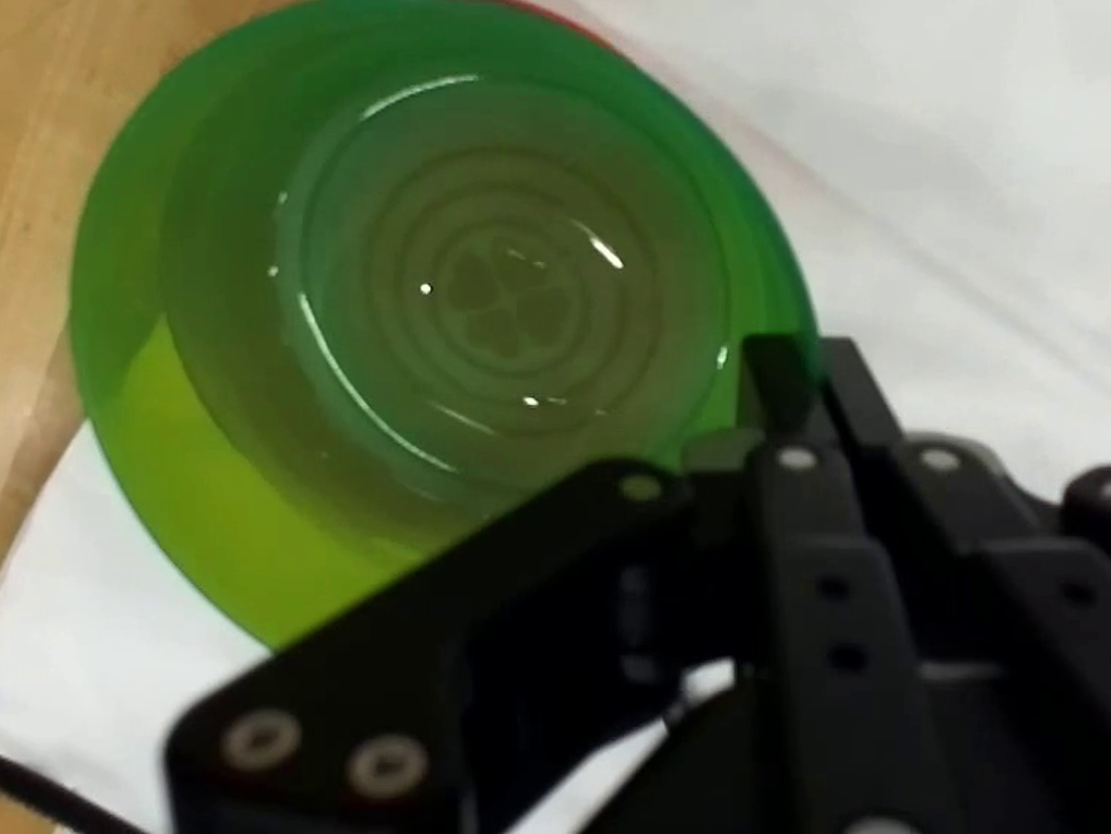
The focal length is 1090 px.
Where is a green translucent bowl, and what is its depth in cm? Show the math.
Position in the image: (437, 262)
Opposite edges: (88, 415), (706, 129)
Size in the image = sqrt((706 - 88)^2 + (415 - 129)^2) = 681 px
Real size: about 11.9 cm
Depth = focal length * real size / size in the image = 1090 * 11.9 / 681 = 19.0 cm
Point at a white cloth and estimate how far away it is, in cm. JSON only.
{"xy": [1098, 20], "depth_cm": 24.3}
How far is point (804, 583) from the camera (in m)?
0.096
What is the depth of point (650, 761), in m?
0.086
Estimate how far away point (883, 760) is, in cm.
7.3
